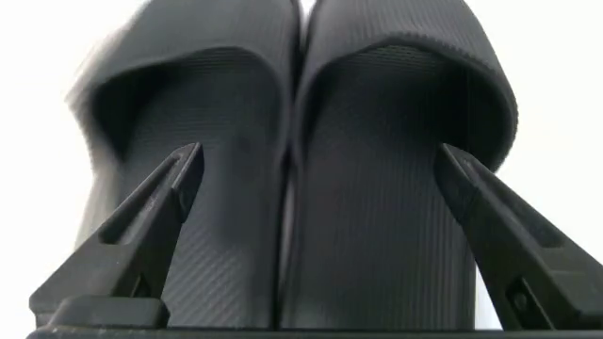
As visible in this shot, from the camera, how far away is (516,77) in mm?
220

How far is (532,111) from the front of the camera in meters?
0.212

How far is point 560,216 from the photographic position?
17.6 centimetres

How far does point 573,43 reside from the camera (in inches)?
8.42
